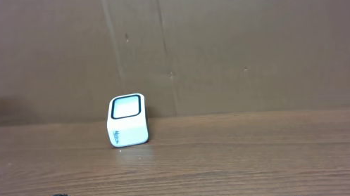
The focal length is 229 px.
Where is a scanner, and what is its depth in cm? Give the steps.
Position in the image: (127, 120)
Edge pixels: (107, 122), (146, 118)
Size in pixels = sqrt((146 - 107)^2 + (122 - 118)^2) = 39 px
Physical size: about 8.9 cm
Depth = focal length * physical size / size in pixels = 229 * 8.9 / 39 = 52.3 cm
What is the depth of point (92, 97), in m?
0.695
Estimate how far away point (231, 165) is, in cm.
42.1
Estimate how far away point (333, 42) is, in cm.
51.4
